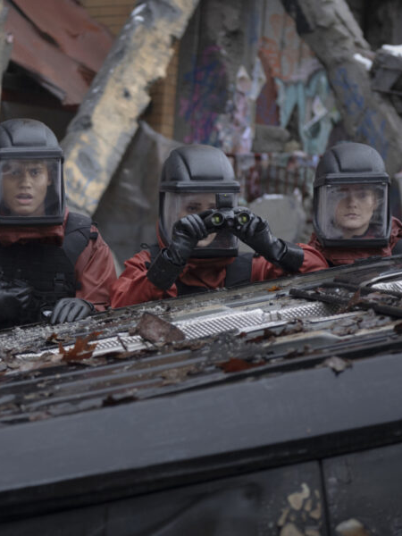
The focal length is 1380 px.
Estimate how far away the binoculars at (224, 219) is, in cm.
396.0
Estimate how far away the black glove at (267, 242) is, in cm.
395.0
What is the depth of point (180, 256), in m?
3.91
